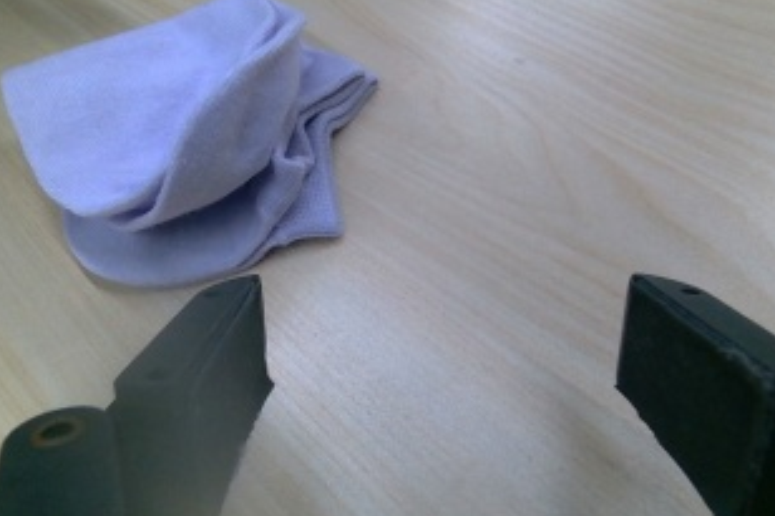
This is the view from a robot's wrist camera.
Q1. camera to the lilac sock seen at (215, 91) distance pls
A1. 0.120 metres

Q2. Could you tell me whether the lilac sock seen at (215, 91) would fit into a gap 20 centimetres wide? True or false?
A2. true

